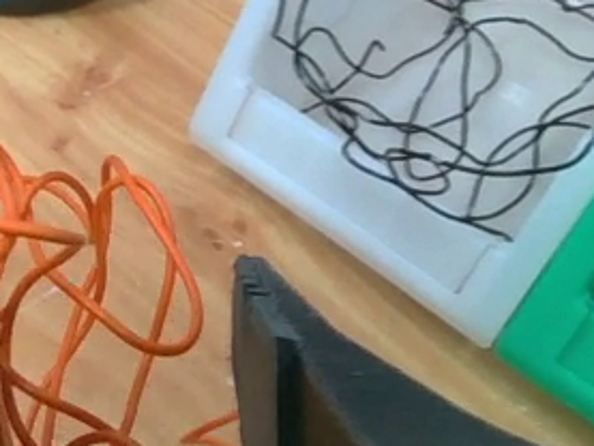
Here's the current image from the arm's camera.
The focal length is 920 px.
[request] Find which of the spot at pixel (217, 357) and the spot at pixel (196, 26) lies farther from the camera. Tell me briefly.
[reply] I'd go with the spot at pixel (196, 26).
[request] Which one is deeper in the image, the spot at pixel (344, 149) or the spot at pixel (215, 213)? Tell me briefly.
[reply] The spot at pixel (215, 213) sits farther back.
[request] What distance is the spot at pixel (93, 404) from the camera at? Roughly is fine. Tell me briefly.
[reply] About 29cm.
